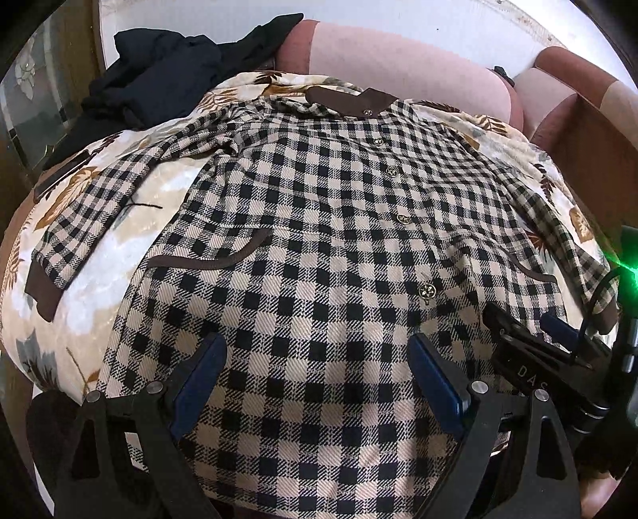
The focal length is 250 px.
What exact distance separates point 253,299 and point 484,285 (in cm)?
20.6

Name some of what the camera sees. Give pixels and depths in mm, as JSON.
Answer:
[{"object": "checked coat", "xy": [339, 240], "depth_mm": 227}, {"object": "leaf-print quilt", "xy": [120, 256], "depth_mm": 185}]

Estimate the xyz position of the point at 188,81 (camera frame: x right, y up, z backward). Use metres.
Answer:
(-0.272, 0.392, -0.351)

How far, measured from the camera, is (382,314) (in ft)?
0.585

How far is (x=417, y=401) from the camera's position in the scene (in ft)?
0.474

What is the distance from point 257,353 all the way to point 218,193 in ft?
0.552

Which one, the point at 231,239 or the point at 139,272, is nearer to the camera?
the point at 139,272

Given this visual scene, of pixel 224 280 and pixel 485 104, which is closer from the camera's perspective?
pixel 224 280

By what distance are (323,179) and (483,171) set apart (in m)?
0.297

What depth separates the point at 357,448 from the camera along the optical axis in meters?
0.125

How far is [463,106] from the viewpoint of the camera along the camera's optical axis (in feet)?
1.658

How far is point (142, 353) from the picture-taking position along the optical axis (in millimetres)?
138

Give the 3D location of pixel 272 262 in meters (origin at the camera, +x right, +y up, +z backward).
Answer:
(-0.036, 0.004, -0.194)

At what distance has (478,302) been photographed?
0.174 m

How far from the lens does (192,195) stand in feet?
0.737

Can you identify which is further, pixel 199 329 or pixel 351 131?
pixel 351 131

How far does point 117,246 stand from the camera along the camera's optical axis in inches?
7.47

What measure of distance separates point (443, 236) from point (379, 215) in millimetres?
77
